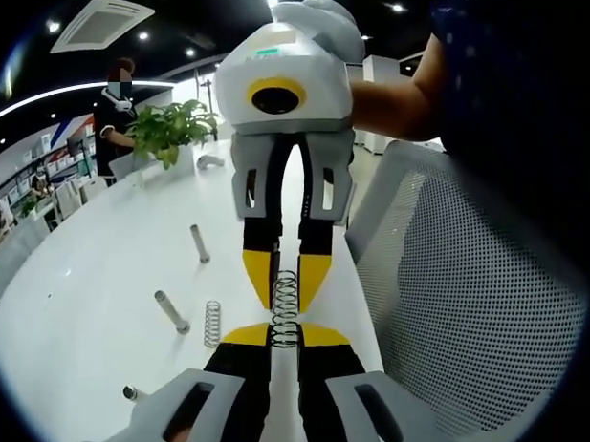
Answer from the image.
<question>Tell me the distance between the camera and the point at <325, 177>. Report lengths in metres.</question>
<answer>The depth is 0.13 m.</answer>
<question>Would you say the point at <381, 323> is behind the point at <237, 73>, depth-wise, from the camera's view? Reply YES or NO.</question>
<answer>YES</answer>
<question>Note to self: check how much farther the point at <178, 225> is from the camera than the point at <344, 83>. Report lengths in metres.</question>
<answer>by 0.28 m</answer>
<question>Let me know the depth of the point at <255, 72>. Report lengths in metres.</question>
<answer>Estimated at 0.07 m.</answer>
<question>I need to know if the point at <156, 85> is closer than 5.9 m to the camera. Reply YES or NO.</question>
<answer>YES</answer>
